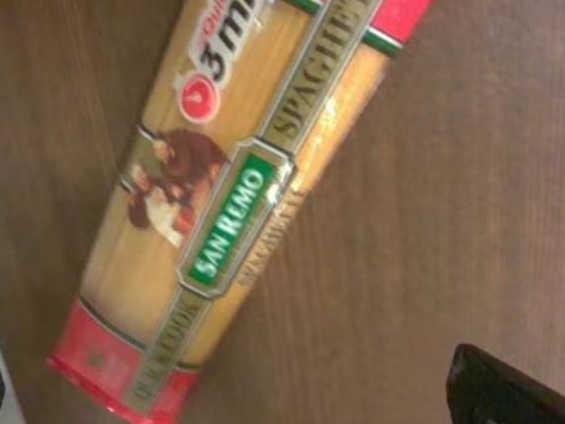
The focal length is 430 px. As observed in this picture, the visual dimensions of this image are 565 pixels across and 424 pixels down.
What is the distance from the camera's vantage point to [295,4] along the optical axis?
151mm

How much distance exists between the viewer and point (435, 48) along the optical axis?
17.7 cm

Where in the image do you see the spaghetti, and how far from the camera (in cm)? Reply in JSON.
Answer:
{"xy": [225, 218], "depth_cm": 18.7}

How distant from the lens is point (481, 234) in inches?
7.68

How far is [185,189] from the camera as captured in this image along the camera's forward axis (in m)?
0.19

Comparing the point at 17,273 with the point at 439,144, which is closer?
the point at 439,144

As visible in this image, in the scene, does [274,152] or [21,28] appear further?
[21,28]

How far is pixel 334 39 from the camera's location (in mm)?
154

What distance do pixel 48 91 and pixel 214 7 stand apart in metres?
0.12

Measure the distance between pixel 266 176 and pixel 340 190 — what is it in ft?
0.14

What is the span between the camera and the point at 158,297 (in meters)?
0.21

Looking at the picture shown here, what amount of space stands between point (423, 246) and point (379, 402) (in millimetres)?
91

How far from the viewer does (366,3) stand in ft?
0.49

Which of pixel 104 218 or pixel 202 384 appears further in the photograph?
pixel 202 384

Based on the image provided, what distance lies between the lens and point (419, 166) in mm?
192

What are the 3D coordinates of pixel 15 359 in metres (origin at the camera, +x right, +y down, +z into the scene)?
(-0.203, 0.113, 0.305)

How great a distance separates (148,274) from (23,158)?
0.381 ft

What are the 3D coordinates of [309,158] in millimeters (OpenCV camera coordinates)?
(10, -21, 175)
